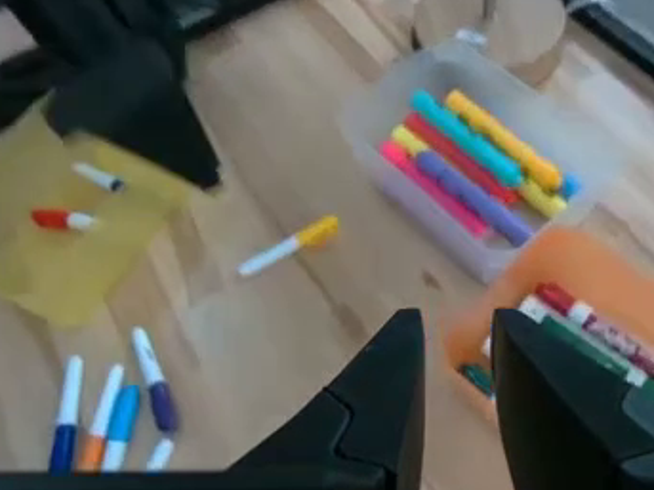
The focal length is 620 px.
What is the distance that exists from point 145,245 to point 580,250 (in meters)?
0.34

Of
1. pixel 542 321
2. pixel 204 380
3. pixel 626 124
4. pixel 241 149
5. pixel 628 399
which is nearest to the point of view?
pixel 628 399

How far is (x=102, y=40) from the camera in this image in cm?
32.0

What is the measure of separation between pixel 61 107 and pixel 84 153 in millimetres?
330

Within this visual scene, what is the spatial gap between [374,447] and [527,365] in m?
0.03

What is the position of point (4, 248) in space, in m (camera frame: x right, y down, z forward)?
(-0.264, 0.003, 0.551)

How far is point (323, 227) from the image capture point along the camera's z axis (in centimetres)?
49.2

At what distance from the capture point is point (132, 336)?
482 millimetres

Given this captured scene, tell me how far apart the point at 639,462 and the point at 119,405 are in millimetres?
435

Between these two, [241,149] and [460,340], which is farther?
[241,149]

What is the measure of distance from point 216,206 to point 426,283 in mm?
192

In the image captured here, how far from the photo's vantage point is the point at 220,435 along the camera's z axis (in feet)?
1.41

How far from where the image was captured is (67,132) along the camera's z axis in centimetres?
27.6

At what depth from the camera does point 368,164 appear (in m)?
0.48

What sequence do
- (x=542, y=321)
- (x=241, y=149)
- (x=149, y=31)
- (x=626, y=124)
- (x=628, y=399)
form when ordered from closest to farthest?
(x=628, y=399) → (x=149, y=31) → (x=542, y=321) → (x=626, y=124) → (x=241, y=149)

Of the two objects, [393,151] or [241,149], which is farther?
[241,149]

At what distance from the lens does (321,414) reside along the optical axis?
68mm

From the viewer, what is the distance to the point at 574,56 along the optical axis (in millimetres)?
553

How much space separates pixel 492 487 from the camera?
0.38m

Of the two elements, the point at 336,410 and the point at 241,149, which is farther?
the point at 241,149

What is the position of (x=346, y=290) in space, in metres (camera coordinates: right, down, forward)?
(0.016, 0.034, 0.471)

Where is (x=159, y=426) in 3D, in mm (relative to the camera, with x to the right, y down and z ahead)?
(-110, 121, 435)

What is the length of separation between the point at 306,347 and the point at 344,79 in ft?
0.89
